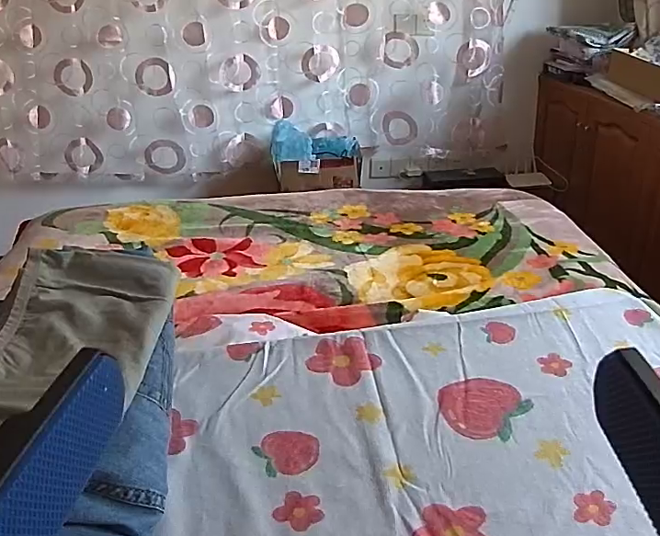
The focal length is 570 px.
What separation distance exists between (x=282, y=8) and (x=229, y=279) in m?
1.184

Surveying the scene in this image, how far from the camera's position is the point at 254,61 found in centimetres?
192.7

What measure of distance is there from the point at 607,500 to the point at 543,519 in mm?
52

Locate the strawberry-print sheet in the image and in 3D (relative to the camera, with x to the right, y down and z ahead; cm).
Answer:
(418,501), at (5.8, 16.1, 36.5)

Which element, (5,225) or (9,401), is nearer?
(9,401)

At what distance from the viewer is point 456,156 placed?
2154 mm

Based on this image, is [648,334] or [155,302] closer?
[155,302]

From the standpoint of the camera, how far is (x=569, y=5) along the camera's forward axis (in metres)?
1.954

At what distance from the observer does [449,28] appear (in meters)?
1.938

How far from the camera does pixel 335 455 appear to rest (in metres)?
0.404

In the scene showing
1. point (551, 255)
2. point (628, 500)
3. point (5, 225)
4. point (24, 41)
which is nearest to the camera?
point (628, 500)

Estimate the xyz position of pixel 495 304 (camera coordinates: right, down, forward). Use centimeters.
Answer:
(30.0, 7.1, 100.9)

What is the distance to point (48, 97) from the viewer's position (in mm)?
1845

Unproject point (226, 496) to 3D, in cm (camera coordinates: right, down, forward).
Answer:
(-7.2, 15.9, 36.8)

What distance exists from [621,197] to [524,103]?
615mm

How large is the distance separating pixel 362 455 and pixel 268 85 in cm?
177.6

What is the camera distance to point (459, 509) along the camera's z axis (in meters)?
0.357

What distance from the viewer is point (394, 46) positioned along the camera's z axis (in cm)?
196.1
